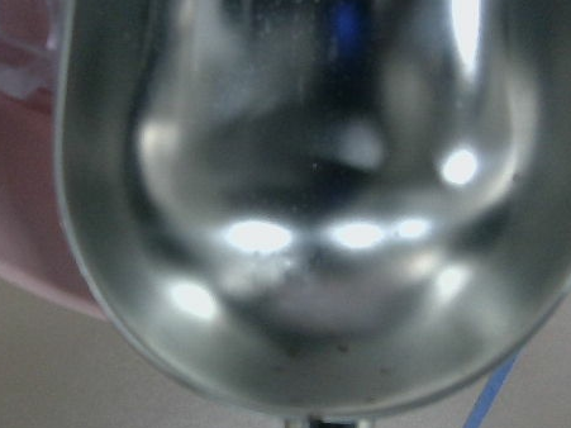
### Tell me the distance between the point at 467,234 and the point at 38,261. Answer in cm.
8.6 centimetres

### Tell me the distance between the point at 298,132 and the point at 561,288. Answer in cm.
5.8 centimetres

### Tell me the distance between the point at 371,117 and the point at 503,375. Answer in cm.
25.3 centimetres

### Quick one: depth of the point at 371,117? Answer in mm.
117 millimetres

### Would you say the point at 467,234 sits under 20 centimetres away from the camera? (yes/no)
yes

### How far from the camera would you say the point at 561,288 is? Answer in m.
0.111 metres

